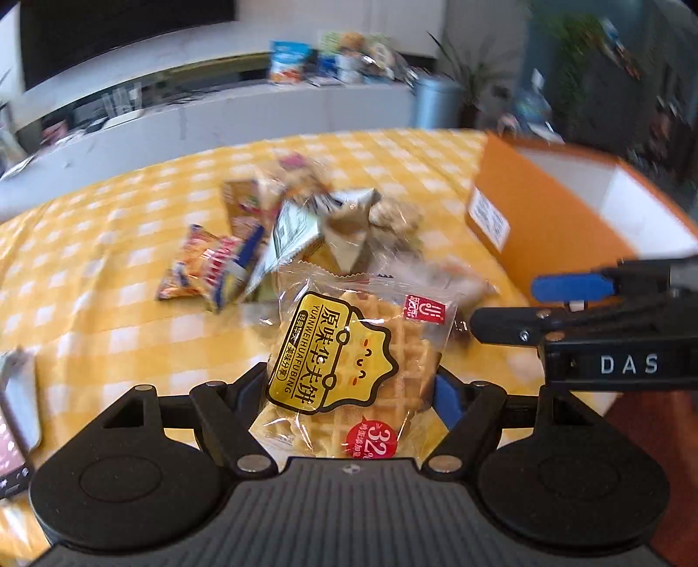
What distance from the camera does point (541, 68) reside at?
5.608 ft

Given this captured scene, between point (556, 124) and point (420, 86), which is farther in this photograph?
point (556, 124)

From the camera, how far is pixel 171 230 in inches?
13.08

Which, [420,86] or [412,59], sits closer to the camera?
[420,86]

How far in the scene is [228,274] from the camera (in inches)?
9.47

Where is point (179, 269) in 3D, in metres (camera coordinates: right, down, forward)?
(-0.140, -0.018, 0.241)

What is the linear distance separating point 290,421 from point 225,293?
0.472 ft

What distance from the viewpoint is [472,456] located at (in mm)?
63

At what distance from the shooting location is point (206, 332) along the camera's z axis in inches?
9.50

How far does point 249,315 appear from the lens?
0.836ft

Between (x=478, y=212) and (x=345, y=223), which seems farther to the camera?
(x=478, y=212)

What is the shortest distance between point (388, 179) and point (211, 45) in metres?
1.495

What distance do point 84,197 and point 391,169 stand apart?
0.519 m

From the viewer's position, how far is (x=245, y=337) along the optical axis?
0.240 meters

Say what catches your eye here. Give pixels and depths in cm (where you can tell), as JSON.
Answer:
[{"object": "orange box", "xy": [545, 226], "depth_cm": 24.1}, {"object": "clear waffle packet", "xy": [349, 348]}, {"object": "phone", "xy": [12, 436]}, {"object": "yellow checked table", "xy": [108, 270], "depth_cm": 28.4}]

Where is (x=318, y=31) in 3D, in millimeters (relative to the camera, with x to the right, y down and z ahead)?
(-168, -1360, 1290)

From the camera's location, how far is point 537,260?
25.9cm

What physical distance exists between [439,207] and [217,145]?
1350 mm
